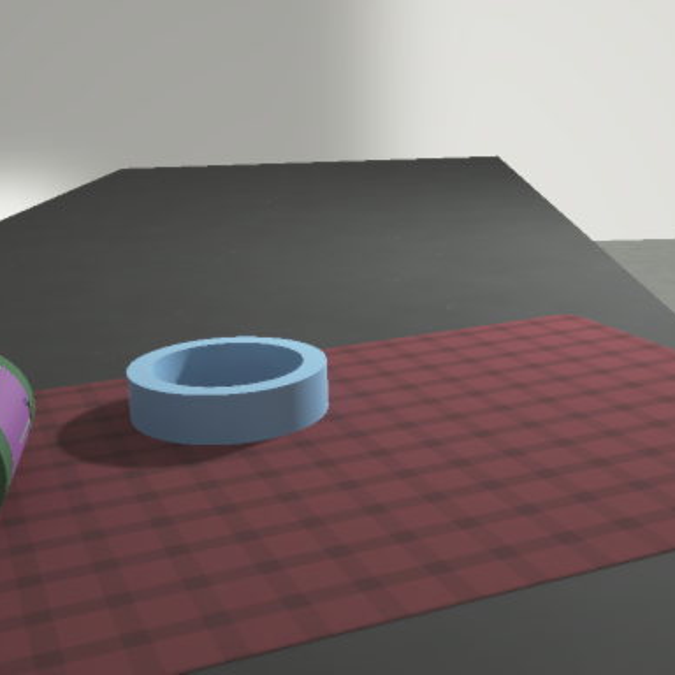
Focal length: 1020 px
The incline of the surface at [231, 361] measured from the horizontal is 90 degrees.
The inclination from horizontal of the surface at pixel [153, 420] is 90 degrees.
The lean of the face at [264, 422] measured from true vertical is 0 degrees.
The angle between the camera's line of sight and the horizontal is 15 degrees.
